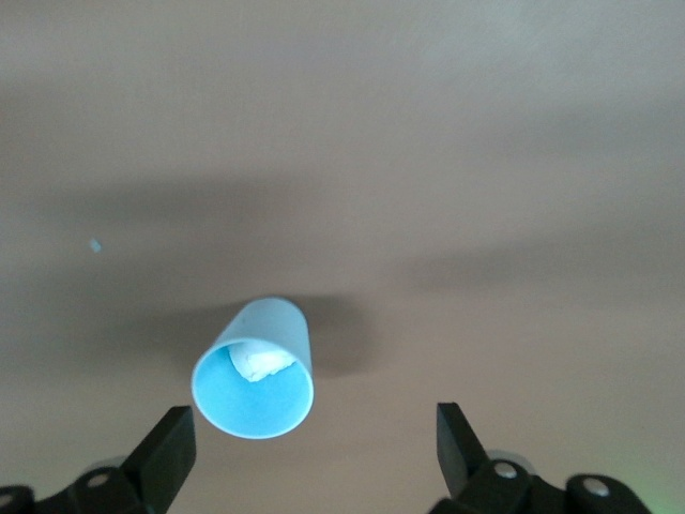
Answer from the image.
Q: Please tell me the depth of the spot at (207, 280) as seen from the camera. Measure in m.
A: Close to 0.317 m.
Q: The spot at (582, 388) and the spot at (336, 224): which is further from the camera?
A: The spot at (582, 388) is further away.
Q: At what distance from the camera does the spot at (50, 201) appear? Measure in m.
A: It's 0.295 m away.
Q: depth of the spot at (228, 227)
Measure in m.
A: Around 0.303 m.
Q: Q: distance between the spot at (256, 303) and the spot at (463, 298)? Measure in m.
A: About 0.160 m, straight-line.
